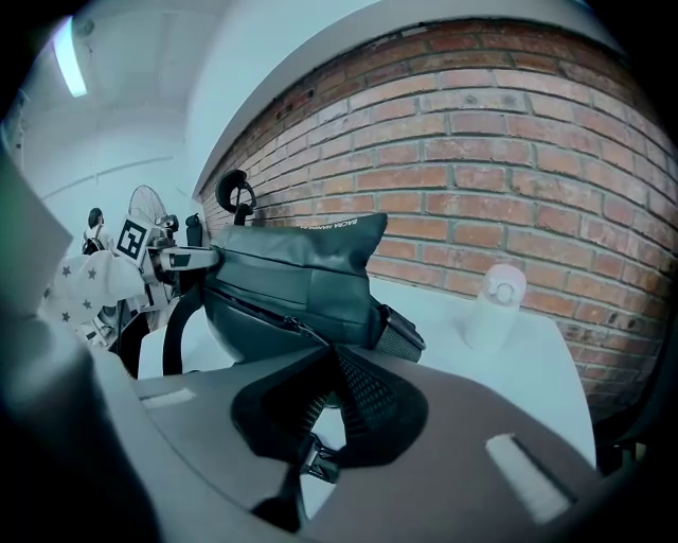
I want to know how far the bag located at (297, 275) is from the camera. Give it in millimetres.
153 millimetres
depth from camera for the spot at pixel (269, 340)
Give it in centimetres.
14.9 centimetres
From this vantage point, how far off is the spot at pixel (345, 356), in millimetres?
94 millimetres
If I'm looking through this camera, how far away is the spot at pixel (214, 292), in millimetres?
208 millimetres
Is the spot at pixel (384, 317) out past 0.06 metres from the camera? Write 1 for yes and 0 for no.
1
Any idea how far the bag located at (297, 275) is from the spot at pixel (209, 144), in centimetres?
126.2 centimetres
